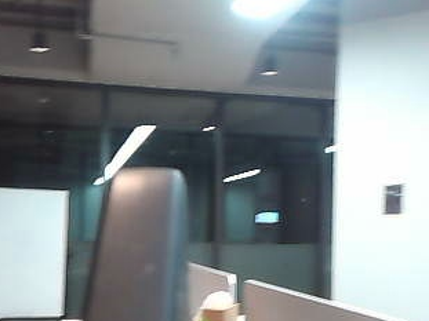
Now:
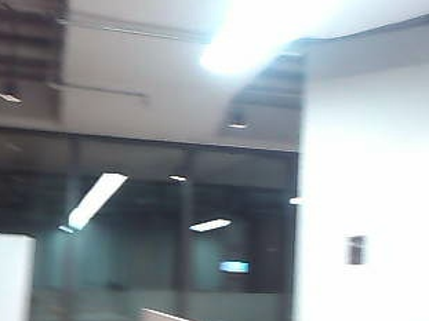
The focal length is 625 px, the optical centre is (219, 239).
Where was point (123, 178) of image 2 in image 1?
[155, 129]
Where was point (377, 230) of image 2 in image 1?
[413, 176]
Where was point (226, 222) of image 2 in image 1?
[260, 172]
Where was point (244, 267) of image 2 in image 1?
[278, 218]
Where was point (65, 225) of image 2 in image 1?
[100, 179]
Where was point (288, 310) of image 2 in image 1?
[326, 261]
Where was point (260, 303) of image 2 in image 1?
[294, 254]
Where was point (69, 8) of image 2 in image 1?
out of view
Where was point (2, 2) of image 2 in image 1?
out of view
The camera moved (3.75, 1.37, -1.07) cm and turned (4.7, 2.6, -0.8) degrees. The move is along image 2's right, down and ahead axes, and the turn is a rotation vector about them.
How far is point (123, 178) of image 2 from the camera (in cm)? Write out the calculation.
Match in image 1: (155, 129)
Lens distortion: small
With the camera's turn undone = (155, 129) rotated by (-4.7, -2.6, 0.8) degrees = (128, 180)
Shift in x = 128 - 123 = 5 px, too small to triangulate
Depth ~ 555.7 cm
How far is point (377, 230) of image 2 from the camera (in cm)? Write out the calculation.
Match in image 1: (413, 176)
Lens distortion: small
With the camera's turn undone = (413, 176) rotated by (-4.7, -2.6, 0.8) degrees = (382, 230)
Shift in x = 382 - 377 = 5 px, too small to triangulate
Depth ~ 403.6 cm
